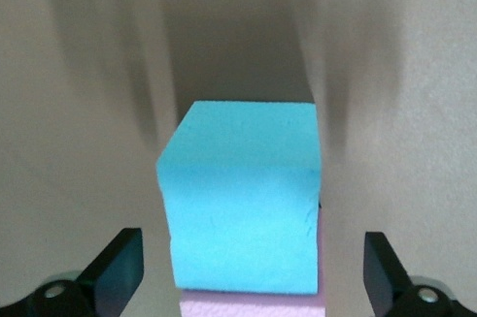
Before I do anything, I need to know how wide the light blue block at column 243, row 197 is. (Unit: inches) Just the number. 2.2
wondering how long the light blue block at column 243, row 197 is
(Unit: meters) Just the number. 0.081
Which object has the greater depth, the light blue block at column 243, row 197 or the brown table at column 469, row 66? brown table
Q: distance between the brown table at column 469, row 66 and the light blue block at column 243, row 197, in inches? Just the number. 4.3
